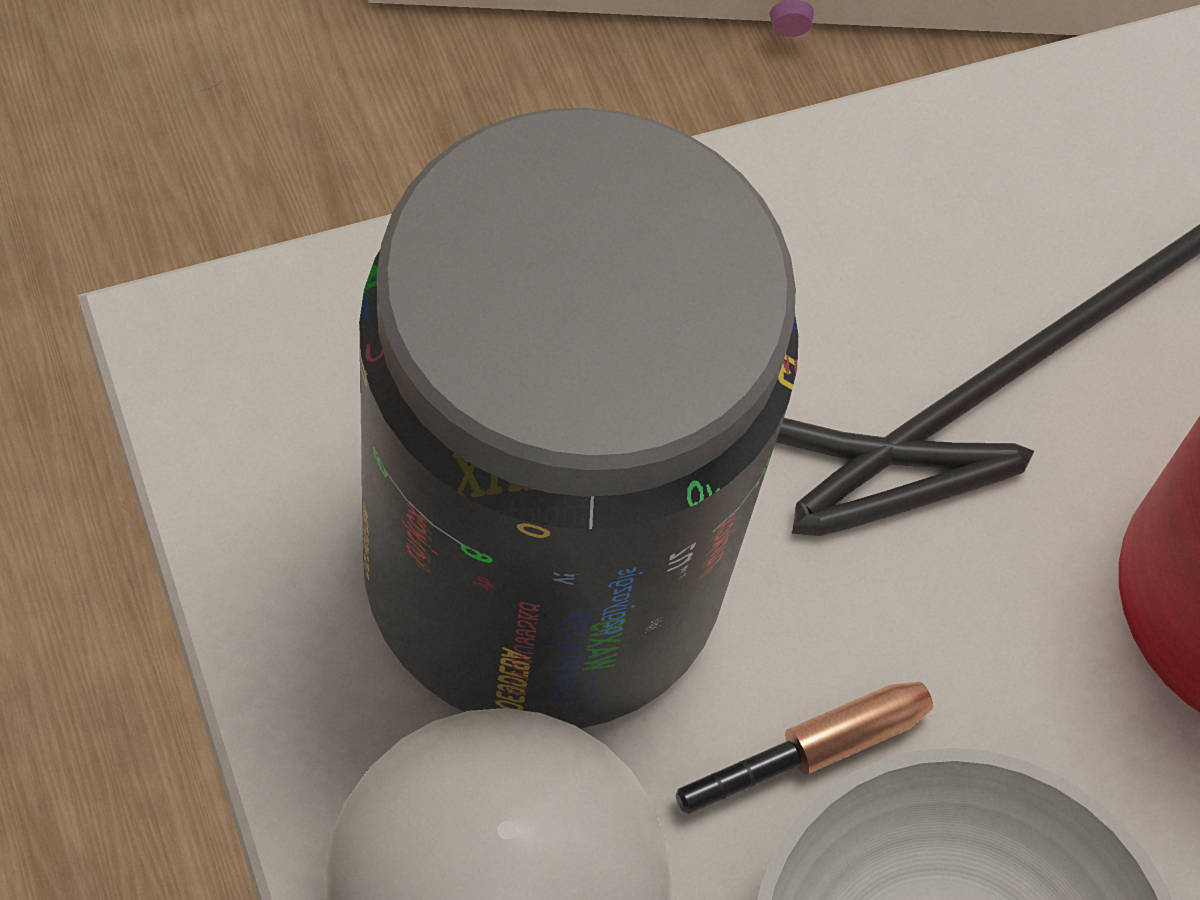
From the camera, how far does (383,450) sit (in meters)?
0.455

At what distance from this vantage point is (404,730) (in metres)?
0.537

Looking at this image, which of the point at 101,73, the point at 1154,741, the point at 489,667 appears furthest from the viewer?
the point at 101,73

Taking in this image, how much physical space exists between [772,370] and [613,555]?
0.157 ft

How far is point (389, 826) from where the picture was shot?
46.1 cm

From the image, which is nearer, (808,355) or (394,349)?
(394,349)

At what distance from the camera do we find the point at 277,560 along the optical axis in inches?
21.77

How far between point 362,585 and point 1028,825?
0.162 metres

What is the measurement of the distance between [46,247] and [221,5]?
20.4 cm

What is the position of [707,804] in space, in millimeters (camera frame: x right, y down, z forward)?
(24, 80, 528)

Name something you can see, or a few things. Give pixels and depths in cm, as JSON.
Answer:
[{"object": "plug", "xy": [817, 742], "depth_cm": 53.2}]

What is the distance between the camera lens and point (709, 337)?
0.433 metres

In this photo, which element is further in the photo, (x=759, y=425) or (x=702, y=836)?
(x=702, y=836)

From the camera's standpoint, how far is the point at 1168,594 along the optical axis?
21.17 inches

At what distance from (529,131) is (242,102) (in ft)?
3.390

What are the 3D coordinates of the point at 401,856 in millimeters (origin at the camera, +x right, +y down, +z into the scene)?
(-39, 79, 456)

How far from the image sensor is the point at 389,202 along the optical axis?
1.427 metres

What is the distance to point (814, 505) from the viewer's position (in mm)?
564
